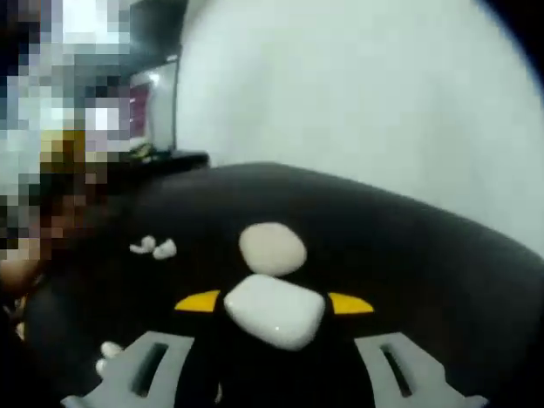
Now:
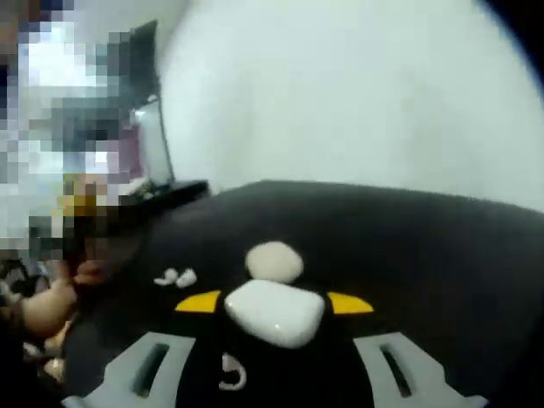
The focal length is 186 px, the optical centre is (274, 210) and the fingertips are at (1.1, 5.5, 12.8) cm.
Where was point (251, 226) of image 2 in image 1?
[249, 208]
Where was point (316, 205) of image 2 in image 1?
[319, 195]
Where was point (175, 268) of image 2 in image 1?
[153, 236]
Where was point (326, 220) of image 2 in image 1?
[330, 211]
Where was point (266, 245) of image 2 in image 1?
[263, 226]
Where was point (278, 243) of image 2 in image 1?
[277, 226]
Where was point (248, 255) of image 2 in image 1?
[243, 235]
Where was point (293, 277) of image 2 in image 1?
[293, 268]
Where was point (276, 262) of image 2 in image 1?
[275, 249]
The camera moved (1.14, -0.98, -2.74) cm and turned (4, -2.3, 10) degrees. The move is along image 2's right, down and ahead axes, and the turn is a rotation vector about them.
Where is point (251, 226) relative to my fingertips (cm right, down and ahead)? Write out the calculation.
In image 1: (249, 208)
Lens distortion: small
With the camera's turn undone = (249, 208) rotated by (-4, 2.3, -10) degrees = (258, 225)
Disparity in x = 258 - 251 = 7 px, too small to triangulate
Estimated depth ≈ 32.5 cm
Right of the camera = (x - centre x) * depth / focal length = (251 - 274) * 32.5 / 186 = -4.0 cm
Down from the camera = (y - centre y) * depth / focal length = (226 - 210) * 32.5 / 186 = 2.8 cm
From the fingertips = (right, down, depth) - fingertips = (-4.0, 2.8, 32.5) - (1.1, 5.5, 12.8) = (-5.1, -2.7, 19.7) cm
Between the fingers? no
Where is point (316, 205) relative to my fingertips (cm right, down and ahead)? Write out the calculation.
In image 1: (319, 195)
Lens distortion: small
With the camera's turn undone = (319, 195) rotated by (-4, 2.3, -10) degrees = (325, 200)
Disparity in x = 325 - 316 = 9 px, too small to triangulate
Estimated depth ≈ 37.2 cm
Right of the camera = (x - centre x) * depth / focal length = (316 - 274) * 37.2 / 186 = 8.4 cm
Down from the camera = (y - centre y) * depth / focal length = (205 - 210) * 37.2 / 186 = -1.0 cm
From the fingertips = (right, down, depth) - fingertips = (8.4, -1.0, 37.2) - (1.1, 5.5, 12.8) = (7.3, -6.5, 24.4) cm
Between the fingers? no
